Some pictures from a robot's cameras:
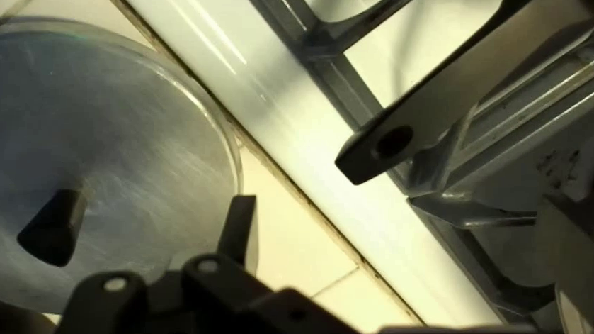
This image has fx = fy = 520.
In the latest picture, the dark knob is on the left.
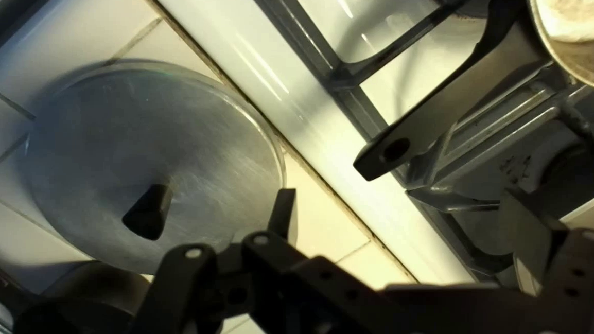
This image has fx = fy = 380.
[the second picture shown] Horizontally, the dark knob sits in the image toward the left.
